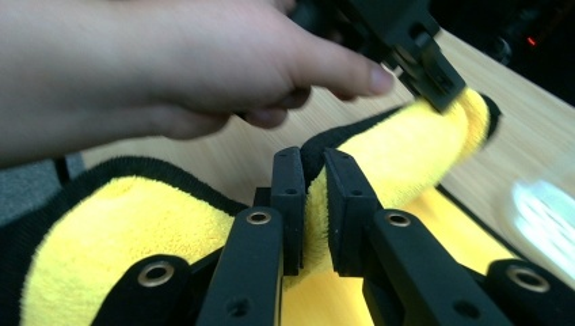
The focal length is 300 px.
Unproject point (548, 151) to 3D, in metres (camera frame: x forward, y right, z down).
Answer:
(0.344, 0.309, -0.015)

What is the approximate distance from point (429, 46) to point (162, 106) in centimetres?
12.7

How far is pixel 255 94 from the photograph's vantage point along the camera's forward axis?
128mm

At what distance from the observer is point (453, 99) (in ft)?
0.536

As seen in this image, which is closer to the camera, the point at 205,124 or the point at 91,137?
the point at 91,137

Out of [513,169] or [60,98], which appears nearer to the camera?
[60,98]

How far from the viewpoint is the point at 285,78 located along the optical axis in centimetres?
12.9

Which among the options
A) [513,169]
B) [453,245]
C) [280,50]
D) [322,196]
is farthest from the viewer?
[513,169]

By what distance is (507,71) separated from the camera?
47.0 centimetres

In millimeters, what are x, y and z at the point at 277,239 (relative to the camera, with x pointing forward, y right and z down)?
(66, -2, 17)

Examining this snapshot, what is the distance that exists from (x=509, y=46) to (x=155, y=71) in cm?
192.6

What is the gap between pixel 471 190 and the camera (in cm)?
28.0

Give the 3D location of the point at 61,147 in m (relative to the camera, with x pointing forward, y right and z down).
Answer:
(0.122, -0.094, -0.007)

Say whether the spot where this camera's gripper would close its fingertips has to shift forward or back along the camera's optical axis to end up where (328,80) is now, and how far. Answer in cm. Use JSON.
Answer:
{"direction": "forward", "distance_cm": 2.8}

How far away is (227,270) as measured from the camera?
5.7 centimetres

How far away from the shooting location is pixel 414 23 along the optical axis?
13.5 centimetres

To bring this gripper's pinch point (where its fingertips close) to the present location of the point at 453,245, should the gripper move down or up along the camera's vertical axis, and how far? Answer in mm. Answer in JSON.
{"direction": "down", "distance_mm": 57}

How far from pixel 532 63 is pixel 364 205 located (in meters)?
2.058

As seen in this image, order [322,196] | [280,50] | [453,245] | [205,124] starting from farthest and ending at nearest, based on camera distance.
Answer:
1. [453,245]
2. [205,124]
3. [280,50]
4. [322,196]

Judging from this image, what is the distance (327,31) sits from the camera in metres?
0.158

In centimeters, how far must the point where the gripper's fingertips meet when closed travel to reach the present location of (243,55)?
5.8

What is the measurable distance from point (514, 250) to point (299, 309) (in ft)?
0.631

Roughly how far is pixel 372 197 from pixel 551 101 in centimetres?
51.5

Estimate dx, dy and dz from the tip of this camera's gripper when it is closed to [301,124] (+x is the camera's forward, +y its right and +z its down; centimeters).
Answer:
(19.0, 0.7, -4.9)

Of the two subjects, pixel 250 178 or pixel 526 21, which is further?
pixel 526 21

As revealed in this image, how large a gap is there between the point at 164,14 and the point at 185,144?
0.159 m

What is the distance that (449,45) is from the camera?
0.496 meters
